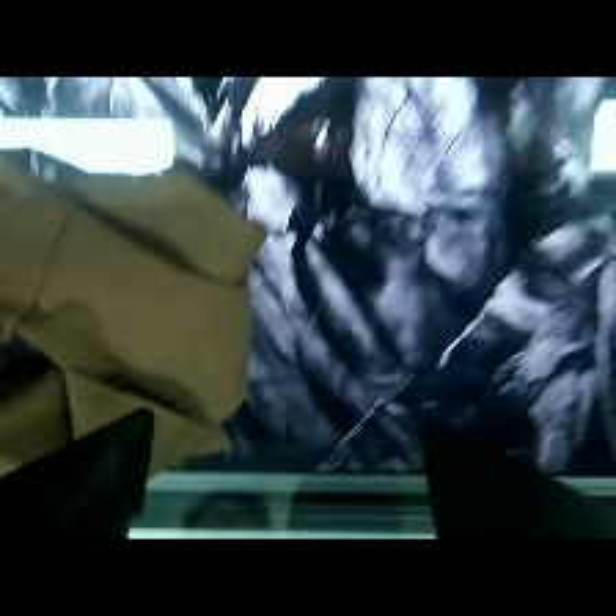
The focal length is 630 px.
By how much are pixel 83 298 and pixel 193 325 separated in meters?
0.063

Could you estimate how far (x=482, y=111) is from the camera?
299 millimetres

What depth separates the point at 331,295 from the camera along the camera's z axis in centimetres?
34.1

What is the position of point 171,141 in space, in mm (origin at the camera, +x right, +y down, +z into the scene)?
(-48, -100, 317)

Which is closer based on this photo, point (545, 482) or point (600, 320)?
point (545, 482)

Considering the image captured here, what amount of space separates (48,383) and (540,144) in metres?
0.290

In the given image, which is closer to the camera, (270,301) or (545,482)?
(545,482)

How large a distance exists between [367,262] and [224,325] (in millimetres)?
85

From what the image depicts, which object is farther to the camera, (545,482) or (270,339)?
(270,339)

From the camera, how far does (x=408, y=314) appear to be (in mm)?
341

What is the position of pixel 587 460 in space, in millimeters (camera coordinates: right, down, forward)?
(186, 69, 368)

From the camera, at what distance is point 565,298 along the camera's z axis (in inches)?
12.99

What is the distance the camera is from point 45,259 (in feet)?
1.131

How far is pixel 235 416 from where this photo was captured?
1.241 feet

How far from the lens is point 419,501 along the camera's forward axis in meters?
0.389

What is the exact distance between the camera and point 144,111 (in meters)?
0.313

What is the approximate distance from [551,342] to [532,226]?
66mm

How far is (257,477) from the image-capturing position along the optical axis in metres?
0.394

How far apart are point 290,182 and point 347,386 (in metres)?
0.120

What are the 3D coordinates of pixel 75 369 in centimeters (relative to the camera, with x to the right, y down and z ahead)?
(-11.0, 1.6, 36.3)

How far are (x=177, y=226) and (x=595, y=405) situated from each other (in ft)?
0.822
